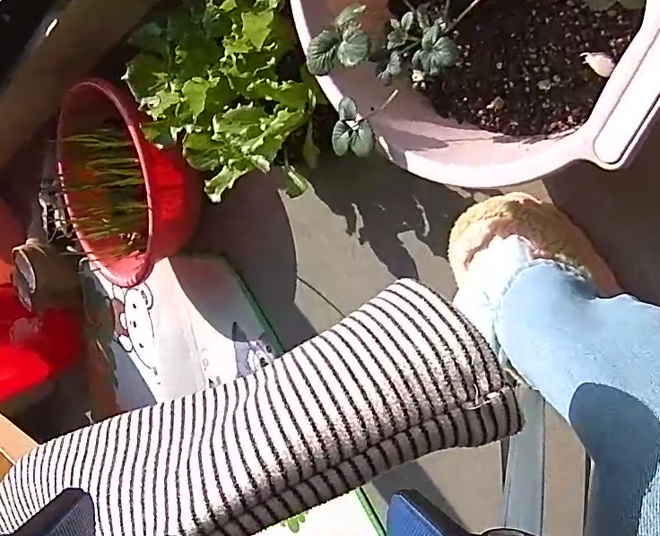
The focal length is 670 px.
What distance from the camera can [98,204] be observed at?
1111mm

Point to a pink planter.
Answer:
[642,87]

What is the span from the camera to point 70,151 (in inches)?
43.65

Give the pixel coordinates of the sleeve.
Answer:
(288, 432)

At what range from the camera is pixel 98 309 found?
58.93 inches

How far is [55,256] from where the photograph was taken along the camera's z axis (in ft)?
4.77

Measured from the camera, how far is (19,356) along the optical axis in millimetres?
1553
